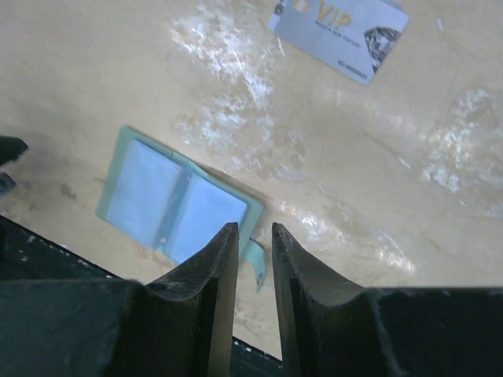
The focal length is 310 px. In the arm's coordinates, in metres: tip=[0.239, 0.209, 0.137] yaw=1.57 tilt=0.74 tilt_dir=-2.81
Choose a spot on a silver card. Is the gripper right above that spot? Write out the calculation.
Silver card: pixel (338, 32)
Spot straight below the gripper: (297, 188)
Gap right in the image ≈ 0.030 m
Gap up in the image ≈ 0.122 m
Image right, in the arm's axes = (cos(yaw), sin(yaw)) = (cos(1.57), sin(1.57)) = (0.001, 1.000)
Image up, in the arm's axes = (-sin(yaw), cos(yaw)) = (-1.000, 0.001)
Move = gap right × image right + gap up × image up = 0.030 × (0.001, 1.000) + 0.122 × (-1.000, 0.001) = (-0.122, 0.030) m
Goal = tip + move = (0.239, 0.209) + (-0.122, 0.030) = (0.117, 0.239) m
Distance to move = √((-0.122)² + 0.030²) = 0.126 m
Lined up (within 0.02 m)? 0.126 ≥ 0.02, so no
